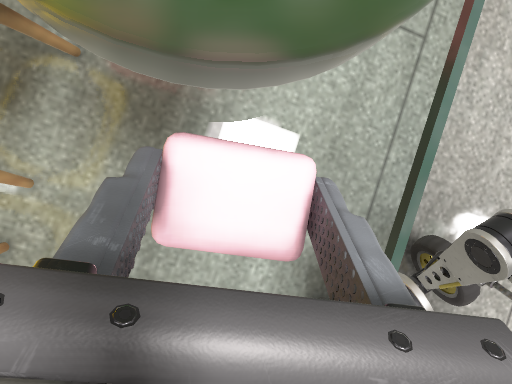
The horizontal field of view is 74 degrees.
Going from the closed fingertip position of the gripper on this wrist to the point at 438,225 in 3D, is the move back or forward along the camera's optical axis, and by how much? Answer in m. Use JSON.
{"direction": "forward", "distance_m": 0.926}

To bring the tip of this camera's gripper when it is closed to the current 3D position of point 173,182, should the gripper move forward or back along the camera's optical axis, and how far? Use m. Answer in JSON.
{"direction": "back", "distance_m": 0.019}

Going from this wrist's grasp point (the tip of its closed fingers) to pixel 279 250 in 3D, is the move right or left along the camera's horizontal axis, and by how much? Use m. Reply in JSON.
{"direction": "right", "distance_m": 0.018}

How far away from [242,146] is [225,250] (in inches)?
1.71

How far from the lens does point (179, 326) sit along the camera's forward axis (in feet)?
0.185

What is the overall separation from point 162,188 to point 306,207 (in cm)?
6.0

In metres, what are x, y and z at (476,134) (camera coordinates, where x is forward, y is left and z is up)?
(1.082, -0.704, 0.184)

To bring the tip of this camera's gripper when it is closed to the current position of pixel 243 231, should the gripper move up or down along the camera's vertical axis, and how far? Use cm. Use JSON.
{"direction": "down", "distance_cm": 2.1}

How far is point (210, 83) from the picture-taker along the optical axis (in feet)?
0.516

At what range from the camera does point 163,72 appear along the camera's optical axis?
14.9cm

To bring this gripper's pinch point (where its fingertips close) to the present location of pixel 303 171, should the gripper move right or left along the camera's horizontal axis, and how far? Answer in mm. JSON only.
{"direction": "right", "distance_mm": 28}

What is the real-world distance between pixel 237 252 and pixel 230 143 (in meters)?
0.045

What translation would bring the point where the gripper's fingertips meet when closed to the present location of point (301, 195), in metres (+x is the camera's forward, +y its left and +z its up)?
(-0.010, -0.028, -0.006)

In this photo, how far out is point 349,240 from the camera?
114mm

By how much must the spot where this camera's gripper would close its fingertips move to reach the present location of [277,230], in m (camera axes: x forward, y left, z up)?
(-0.011, -0.018, -0.020)

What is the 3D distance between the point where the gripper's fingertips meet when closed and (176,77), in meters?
0.055

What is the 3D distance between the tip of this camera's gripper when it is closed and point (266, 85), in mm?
53

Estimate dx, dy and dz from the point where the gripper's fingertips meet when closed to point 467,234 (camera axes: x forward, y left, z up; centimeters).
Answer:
(46.4, -39.3, -8.2)

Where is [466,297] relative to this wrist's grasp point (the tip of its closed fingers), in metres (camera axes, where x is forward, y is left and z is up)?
(0.731, -0.558, -0.280)

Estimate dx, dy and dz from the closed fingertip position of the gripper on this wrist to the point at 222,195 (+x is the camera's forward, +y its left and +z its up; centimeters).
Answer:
(-1.6, 0.5, -0.6)
